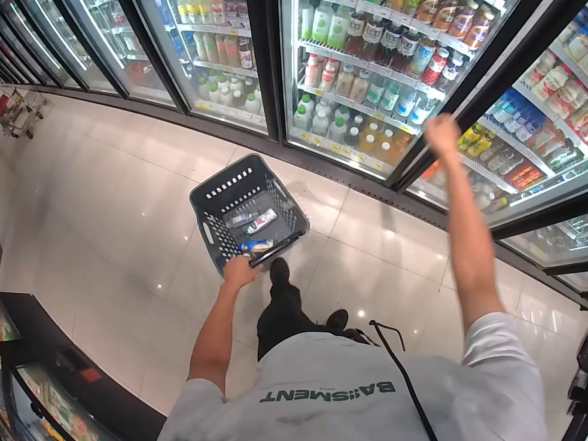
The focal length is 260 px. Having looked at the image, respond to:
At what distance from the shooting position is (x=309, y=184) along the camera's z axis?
1699 millimetres

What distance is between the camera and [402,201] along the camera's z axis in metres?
1.545

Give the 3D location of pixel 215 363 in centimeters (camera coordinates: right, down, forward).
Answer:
(-15.9, 27.4, 44.4)

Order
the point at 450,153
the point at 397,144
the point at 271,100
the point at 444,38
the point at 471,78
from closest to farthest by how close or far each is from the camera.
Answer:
the point at 450,153, the point at 471,78, the point at 444,38, the point at 271,100, the point at 397,144

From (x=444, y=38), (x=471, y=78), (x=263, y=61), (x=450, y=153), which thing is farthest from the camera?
(x=263, y=61)

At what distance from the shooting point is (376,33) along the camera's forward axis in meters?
0.732

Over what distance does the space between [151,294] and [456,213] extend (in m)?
2.197

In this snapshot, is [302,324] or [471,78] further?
[302,324]

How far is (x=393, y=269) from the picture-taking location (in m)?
1.464

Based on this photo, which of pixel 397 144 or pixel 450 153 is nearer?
pixel 450 153

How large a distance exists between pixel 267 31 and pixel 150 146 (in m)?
1.498

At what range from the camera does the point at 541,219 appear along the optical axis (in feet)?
3.283

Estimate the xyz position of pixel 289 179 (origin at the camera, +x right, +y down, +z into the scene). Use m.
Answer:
(-0.034, -0.266, 1.716)

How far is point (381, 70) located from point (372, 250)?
1001mm

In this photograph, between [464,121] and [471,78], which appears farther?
[464,121]

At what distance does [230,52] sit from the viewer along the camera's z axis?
3.729ft

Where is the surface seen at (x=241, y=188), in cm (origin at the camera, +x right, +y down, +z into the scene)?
(-28.4, -17.3, 140.9)

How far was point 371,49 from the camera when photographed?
0.983 metres

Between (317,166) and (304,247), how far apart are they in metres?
0.506

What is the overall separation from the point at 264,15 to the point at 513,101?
945 millimetres

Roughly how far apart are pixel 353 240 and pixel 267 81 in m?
1.022

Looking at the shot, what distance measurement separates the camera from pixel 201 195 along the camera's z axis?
1.182m

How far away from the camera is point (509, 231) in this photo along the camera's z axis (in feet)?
3.999
